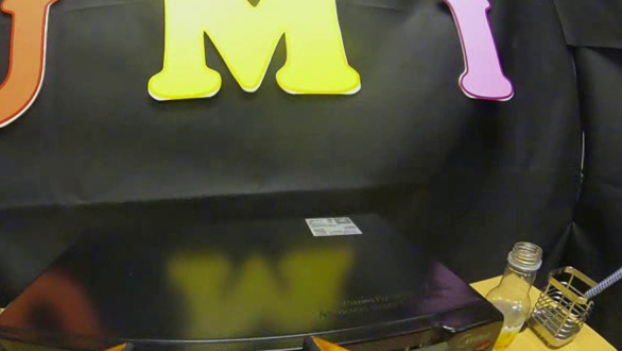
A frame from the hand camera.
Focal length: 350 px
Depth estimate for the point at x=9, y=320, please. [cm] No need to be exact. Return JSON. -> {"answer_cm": 12}
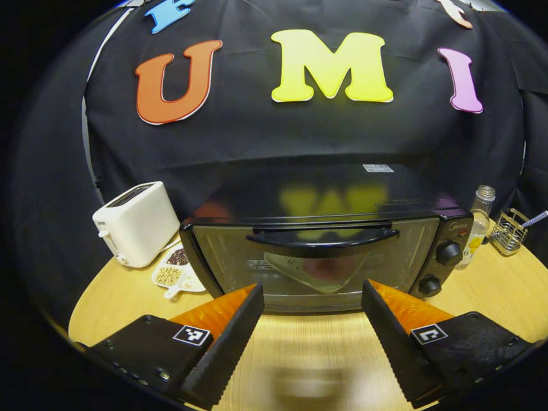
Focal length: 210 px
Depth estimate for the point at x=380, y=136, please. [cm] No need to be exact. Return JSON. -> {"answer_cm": 45}
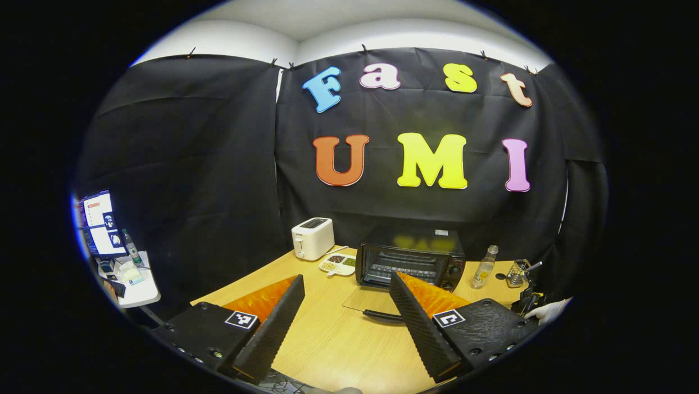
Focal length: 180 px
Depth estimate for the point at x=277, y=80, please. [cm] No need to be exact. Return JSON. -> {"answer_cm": 85}
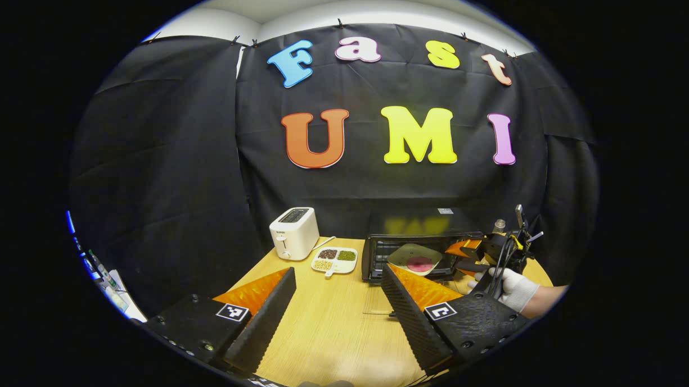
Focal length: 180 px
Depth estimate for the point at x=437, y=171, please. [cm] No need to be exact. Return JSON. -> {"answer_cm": 69}
